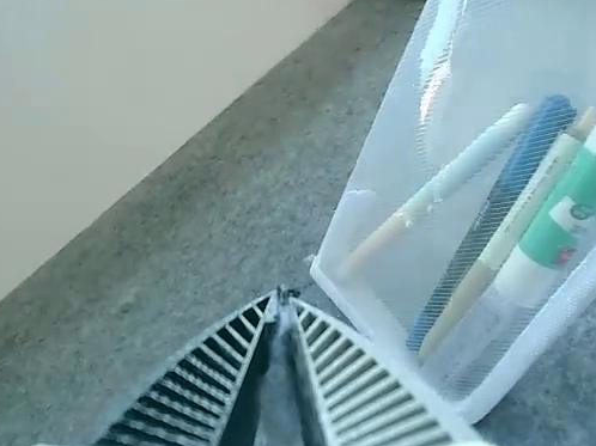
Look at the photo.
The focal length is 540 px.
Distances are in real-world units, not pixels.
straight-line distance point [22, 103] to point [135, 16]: 12.0 centimeters
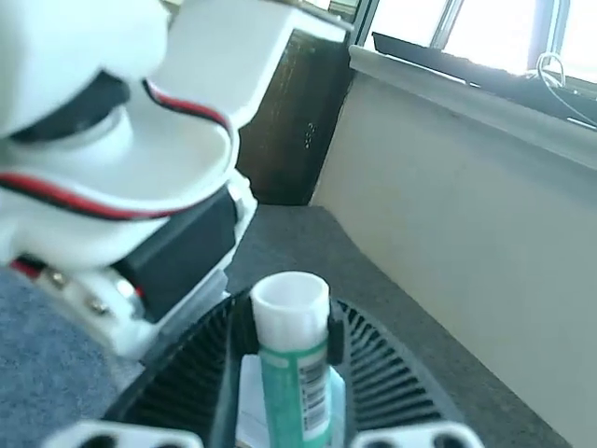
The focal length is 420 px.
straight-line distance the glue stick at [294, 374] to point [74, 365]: 28.2 centimeters
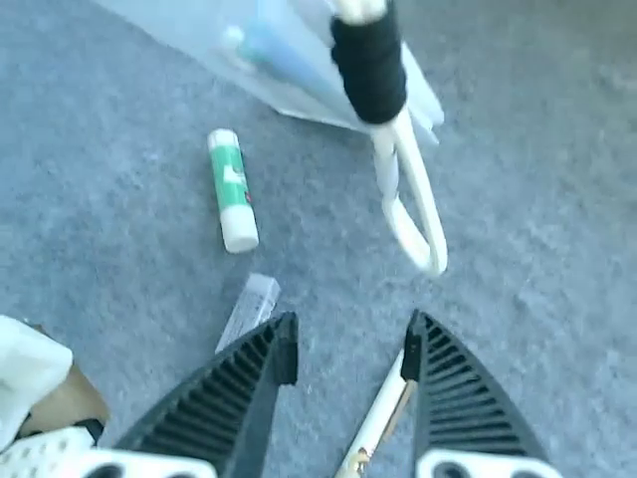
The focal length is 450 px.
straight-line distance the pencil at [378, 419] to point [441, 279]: 8.7 centimeters
